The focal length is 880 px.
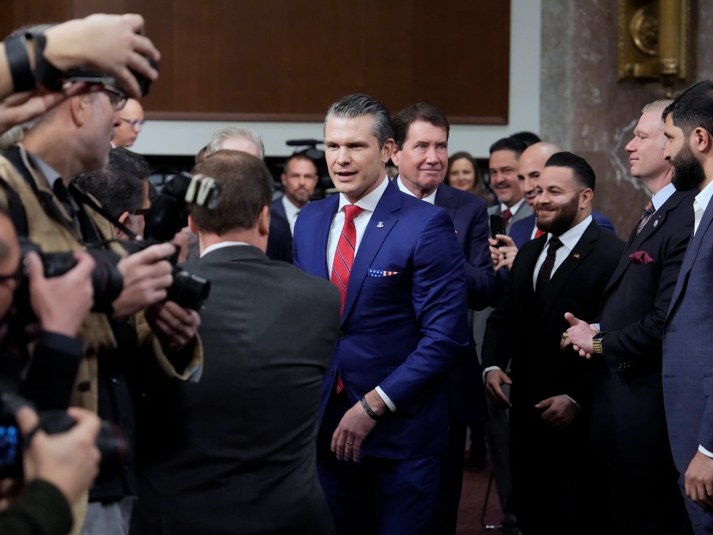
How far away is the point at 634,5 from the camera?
623 cm

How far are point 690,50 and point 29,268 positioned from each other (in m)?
5.79

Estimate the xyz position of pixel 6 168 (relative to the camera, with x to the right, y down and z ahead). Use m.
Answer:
(-0.64, -0.18, 1.59)

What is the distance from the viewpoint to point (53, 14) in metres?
6.14

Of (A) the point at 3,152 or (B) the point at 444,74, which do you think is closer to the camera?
(A) the point at 3,152

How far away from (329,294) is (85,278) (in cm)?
75

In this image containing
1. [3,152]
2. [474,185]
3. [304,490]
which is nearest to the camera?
[3,152]

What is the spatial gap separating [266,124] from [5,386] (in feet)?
17.5

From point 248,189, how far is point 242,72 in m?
4.64

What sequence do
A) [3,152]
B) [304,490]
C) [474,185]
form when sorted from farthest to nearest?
[474,185]
[304,490]
[3,152]

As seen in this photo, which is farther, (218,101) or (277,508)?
(218,101)

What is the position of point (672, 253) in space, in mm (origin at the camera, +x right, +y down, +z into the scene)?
(1079, -47, 3004)

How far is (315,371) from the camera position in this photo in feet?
6.53

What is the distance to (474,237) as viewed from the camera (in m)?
3.63

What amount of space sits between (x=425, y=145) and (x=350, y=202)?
824mm

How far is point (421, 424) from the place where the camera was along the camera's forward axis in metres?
2.77

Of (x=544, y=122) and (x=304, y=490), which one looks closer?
(x=304, y=490)

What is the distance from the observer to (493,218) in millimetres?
4023

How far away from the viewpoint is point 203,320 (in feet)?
6.18

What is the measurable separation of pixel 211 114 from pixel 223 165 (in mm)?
4513

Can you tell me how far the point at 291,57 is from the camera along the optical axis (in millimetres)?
6437

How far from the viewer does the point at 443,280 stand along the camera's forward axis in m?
2.76

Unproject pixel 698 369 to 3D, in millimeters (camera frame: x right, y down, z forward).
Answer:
(1025, 306, 2636)
